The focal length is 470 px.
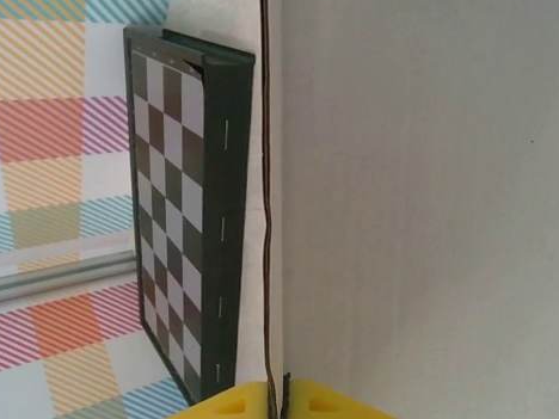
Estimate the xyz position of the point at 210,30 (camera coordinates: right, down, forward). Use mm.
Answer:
(-57, -148, 393)

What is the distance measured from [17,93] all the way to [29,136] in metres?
0.06

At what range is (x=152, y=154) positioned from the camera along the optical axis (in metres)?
0.45

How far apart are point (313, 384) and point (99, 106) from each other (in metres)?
0.50

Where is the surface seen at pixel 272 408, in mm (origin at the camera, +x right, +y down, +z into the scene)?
(-1, 32, 74)

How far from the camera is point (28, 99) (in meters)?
0.47

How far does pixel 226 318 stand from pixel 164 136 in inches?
6.83

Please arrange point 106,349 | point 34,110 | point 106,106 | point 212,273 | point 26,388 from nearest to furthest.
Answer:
point 212,273 < point 34,110 < point 106,106 < point 26,388 < point 106,349

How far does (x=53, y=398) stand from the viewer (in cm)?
62.2

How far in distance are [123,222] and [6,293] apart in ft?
0.64

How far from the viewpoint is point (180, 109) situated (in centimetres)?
37.3

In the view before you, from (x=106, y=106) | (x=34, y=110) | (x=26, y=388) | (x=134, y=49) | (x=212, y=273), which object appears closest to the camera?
(x=212, y=273)

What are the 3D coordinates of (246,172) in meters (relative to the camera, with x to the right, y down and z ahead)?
(-0.027, -0.029, 0.380)

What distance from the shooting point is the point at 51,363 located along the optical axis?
2.131 feet

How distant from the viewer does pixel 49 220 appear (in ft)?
2.05

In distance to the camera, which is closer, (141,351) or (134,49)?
(134,49)

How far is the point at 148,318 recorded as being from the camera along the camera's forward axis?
0.56m

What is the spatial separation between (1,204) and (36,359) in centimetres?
23.3

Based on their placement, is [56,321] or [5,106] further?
[56,321]

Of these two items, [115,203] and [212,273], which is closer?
[212,273]

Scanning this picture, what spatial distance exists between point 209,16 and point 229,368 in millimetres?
326

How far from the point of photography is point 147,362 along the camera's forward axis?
696mm

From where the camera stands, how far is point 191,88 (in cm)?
34.9
